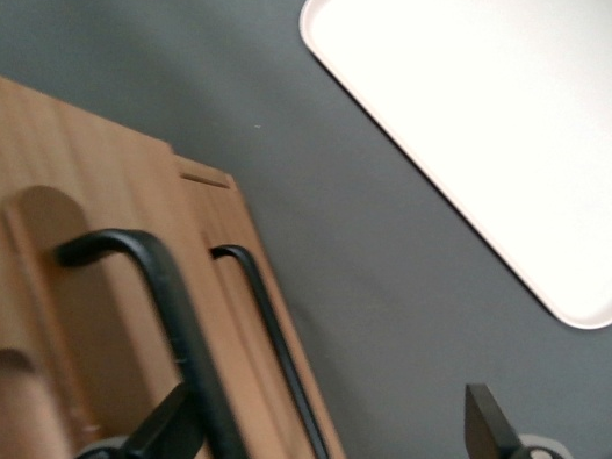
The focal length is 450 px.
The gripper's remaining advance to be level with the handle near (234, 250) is 144 millimeters.
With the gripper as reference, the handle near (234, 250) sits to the left.
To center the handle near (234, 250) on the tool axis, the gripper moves 72 millimeters left and 27 millimeters up.
